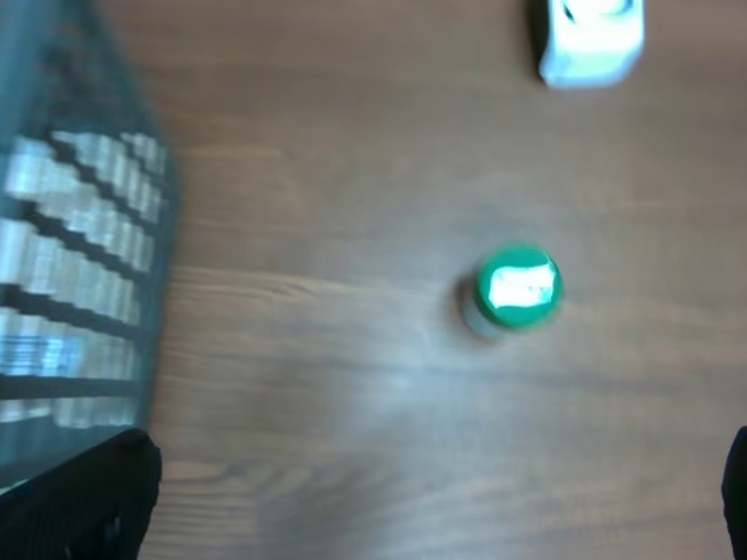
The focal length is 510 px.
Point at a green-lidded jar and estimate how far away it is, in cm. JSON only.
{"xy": [512, 297], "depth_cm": 38.2}
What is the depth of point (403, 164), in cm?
48.6
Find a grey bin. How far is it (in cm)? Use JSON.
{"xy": [53, 185], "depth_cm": 22.4}
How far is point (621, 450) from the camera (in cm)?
45.4
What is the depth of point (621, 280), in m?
0.488
